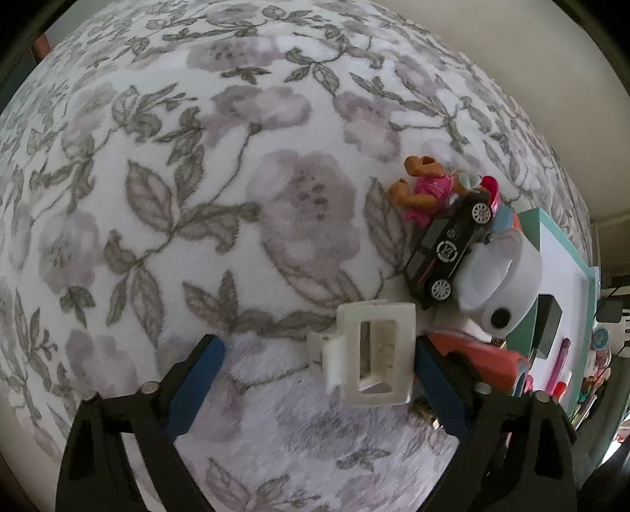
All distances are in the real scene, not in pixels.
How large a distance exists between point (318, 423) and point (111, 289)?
141 mm

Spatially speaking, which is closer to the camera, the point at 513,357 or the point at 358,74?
the point at 513,357

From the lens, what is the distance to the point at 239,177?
0.122 m

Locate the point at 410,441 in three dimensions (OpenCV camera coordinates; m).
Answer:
(0.068, 0.120, 0.129)

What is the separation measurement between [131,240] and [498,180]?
11.48 inches

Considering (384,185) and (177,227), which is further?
(384,185)

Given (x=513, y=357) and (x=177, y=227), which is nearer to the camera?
(x=513, y=357)

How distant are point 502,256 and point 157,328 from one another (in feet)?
0.593

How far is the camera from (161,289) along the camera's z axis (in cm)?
10.8

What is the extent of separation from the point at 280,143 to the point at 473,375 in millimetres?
153

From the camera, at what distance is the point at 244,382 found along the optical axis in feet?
0.370

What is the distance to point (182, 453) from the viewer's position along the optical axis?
9.8 cm

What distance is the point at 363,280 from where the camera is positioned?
131mm

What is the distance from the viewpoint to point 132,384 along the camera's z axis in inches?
3.86

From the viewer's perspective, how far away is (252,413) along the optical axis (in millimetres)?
112

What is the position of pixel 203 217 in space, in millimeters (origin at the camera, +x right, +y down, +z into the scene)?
(-58, -28, 117)

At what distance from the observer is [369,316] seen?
0.325ft

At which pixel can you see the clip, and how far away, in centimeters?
(370, 355), 10.8 centimeters
